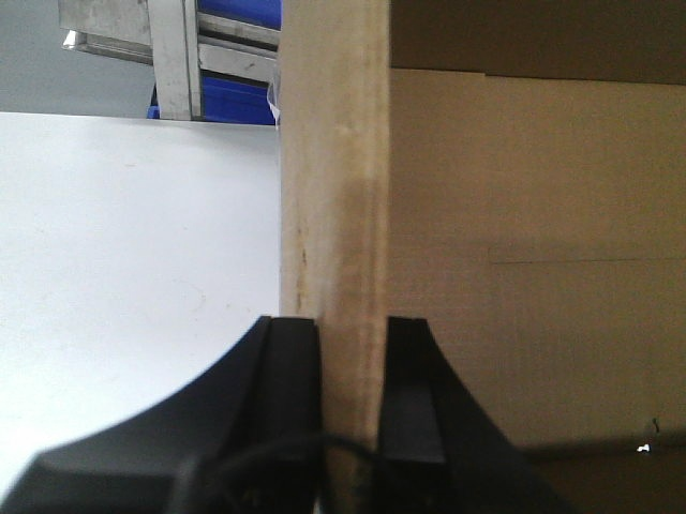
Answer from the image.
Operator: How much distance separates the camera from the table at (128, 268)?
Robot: 606 millimetres or so.
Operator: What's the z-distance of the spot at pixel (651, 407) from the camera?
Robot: Its depth is about 363 millimetres.
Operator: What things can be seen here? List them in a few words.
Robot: Wooden bar, black gripper, white surface, brown cardboard, metal frame, blue object
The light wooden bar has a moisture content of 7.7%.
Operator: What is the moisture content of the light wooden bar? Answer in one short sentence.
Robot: The wooden bar's moisture content is 7.7%.
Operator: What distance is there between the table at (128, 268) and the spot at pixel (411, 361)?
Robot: Straight line: 567 millimetres.
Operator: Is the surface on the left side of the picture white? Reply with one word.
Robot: Yes
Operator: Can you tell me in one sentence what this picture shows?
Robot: A black gripper is at a light wooden bar, with a white surface on the left, brown cardboard on the right, and metal framing with something blue in the background.
